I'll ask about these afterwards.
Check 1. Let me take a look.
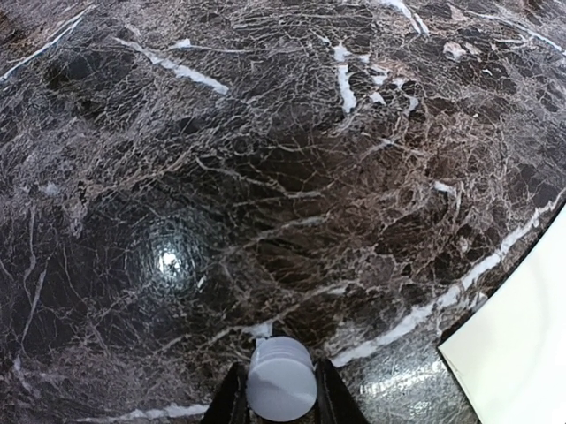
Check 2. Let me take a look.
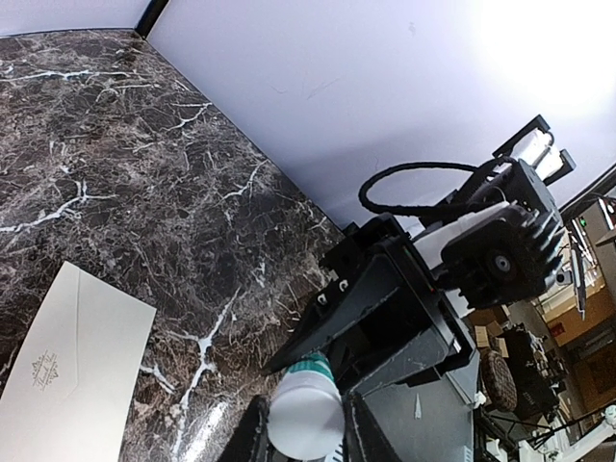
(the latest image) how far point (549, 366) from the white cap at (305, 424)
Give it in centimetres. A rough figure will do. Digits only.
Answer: 405
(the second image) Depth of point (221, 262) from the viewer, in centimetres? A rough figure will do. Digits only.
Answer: 42
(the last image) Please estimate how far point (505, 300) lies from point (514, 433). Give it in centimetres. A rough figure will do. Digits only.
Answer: 377
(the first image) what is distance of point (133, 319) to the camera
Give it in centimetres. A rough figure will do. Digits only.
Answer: 11
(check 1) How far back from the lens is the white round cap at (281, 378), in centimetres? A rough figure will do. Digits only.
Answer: 8
